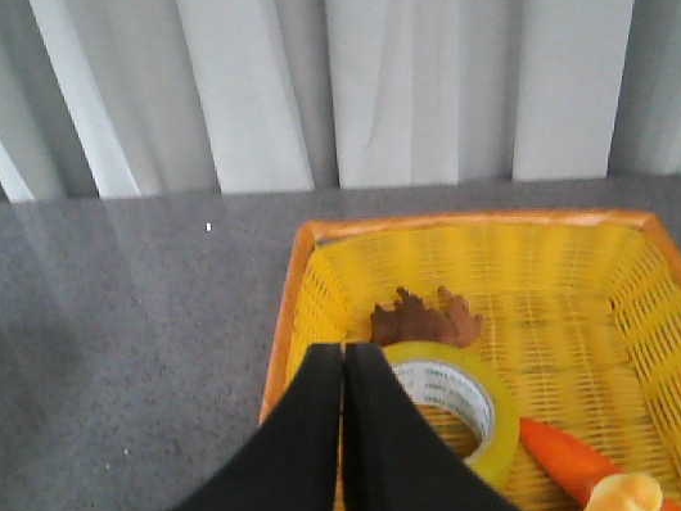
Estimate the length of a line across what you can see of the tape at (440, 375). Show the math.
Real size ≈ 9.5 cm
Edge pixels: (416, 341), (513, 456)
Size in pixels = √((513 − 416)² + (456 − 341)²) = 150 px
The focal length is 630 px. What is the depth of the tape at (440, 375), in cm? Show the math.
Depth = focal length × real size / size in pixels = 630 × 9.5 / 150 = 39.9 cm
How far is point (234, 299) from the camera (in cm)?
55.6
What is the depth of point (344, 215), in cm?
64.2
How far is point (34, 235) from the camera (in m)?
0.65
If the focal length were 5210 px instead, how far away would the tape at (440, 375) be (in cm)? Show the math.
Depth = focal length × real size / size in pixels = 5210 × 9.5 / 150 = 330.0 cm
